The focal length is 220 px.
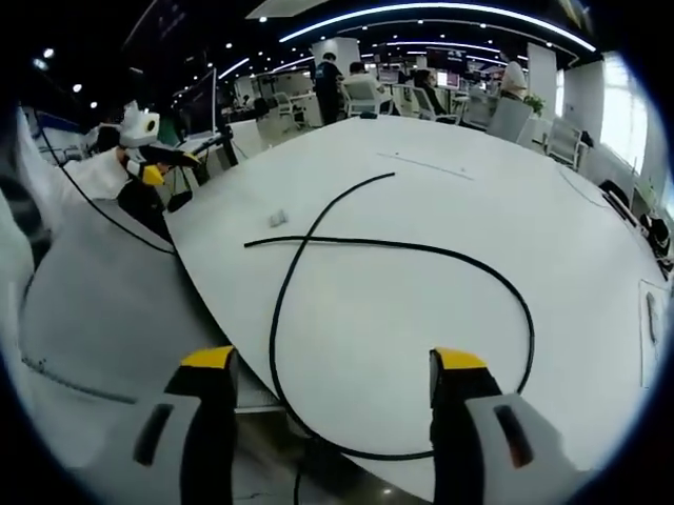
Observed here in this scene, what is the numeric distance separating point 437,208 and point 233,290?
37.5 cm

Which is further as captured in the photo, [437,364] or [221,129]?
[221,129]

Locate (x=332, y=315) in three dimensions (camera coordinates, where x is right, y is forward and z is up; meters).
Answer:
(-0.004, 0.256, -0.072)

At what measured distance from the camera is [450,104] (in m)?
2.294

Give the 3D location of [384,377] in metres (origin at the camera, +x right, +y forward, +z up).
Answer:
(0.049, 0.194, -0.123)

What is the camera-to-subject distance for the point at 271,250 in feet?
1.163

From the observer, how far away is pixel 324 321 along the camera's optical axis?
0.824ft

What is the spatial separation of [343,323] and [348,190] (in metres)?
0.294

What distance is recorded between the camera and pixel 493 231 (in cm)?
31.3

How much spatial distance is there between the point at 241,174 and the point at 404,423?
0.748 m

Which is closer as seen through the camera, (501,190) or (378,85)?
(501,190)

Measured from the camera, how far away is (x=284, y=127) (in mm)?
4259

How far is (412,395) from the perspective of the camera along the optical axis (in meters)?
0.175

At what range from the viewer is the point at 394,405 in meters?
0.171

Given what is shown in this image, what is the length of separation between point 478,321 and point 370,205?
0.278m

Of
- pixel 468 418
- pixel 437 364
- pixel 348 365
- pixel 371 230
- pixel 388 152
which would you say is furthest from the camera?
pixel 388 152

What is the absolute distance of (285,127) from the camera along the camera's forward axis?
13.967 feet

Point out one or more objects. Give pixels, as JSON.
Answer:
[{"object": "small grey cable gland", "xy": [276, 220]}]
